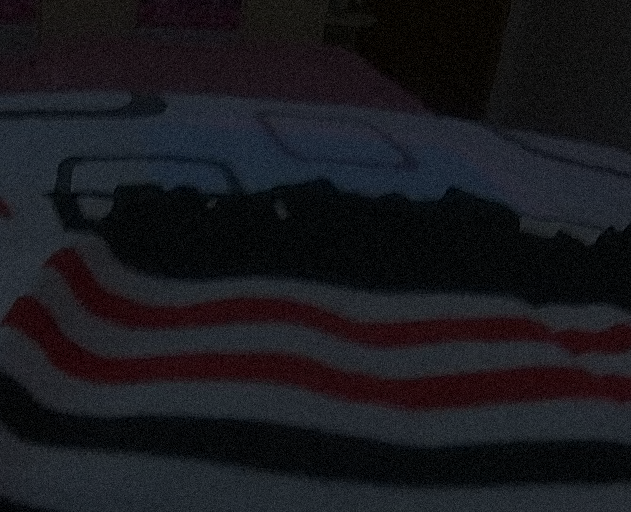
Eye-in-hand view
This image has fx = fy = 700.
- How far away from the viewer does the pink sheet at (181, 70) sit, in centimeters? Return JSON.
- {"value_cm": 171.0}
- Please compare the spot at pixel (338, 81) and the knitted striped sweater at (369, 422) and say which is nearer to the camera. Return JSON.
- {"value": "knitted striped sweater at (369, 422)"}
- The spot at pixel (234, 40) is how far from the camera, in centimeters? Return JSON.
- {"value_cm": 269.8}
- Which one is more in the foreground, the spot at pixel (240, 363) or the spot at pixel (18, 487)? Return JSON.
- {"value": "spot at pixel (18, 487)"}
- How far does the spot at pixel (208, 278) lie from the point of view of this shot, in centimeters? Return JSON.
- {"value_cm": 28.5}
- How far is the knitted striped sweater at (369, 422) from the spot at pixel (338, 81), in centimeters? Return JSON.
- {"value_cm": 171.0}
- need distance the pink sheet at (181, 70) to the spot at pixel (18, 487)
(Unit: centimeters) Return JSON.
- {"value_cm": 166.3}
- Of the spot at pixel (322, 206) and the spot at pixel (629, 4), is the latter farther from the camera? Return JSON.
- {"value": true}
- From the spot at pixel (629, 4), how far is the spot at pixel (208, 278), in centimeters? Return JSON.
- {"value_cm": 320.5}
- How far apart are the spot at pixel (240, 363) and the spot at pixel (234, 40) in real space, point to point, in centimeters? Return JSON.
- {"value_cm": 264.2}
